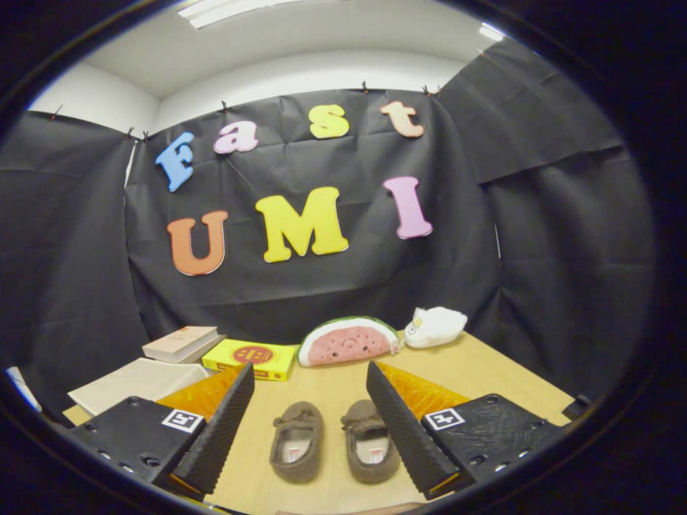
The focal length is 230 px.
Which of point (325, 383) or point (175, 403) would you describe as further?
point (325, 383)

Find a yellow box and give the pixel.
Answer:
(251, 358)

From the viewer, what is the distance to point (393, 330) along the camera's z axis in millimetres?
662

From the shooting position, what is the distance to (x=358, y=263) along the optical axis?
0.963 m

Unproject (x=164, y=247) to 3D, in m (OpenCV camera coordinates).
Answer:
(-0.916, -0.063, 0.926)

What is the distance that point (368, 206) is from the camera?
0.990m

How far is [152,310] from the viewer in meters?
0.855

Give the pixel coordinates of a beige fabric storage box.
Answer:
(139, 383)

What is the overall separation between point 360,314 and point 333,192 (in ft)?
2.037

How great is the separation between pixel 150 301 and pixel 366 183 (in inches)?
50.33

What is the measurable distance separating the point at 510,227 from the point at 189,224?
1519 mm

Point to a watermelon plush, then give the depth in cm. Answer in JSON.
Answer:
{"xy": [348, 341], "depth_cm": 62.2}

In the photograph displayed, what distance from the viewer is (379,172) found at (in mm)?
1002

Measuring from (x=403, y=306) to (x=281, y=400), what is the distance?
27.13 inches

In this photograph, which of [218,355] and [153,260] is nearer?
[218,355]

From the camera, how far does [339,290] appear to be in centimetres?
95.0

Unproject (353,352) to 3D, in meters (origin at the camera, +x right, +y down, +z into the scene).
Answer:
(0.036, 0.315, 0.615)

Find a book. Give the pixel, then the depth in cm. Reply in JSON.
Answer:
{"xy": [182, 342], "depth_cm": 53.8}

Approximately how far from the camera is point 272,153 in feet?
3.240

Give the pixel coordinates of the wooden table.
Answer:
(497, 372)

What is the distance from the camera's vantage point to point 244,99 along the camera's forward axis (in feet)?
3.324

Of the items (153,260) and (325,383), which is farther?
(153,260)
